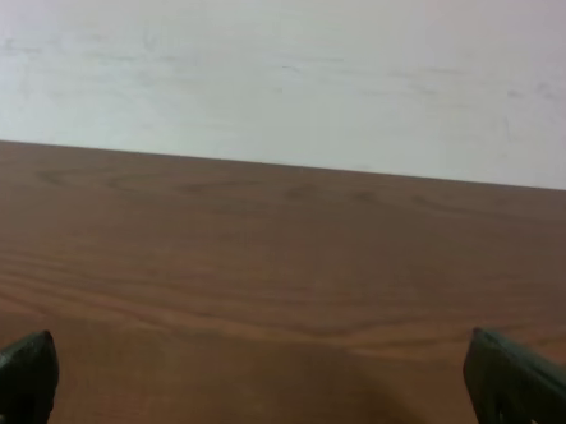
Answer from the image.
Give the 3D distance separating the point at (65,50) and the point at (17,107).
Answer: 12.8 centimeters
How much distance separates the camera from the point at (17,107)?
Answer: 60.2 centimeters
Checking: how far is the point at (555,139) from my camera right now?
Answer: 58.4 centimeters
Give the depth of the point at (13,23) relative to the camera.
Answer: 54.6 centimeters
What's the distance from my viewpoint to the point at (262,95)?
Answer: 57.5 centimeters
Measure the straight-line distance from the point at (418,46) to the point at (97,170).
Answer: 45.6 centimeters
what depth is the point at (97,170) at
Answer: 56.0 centimeters
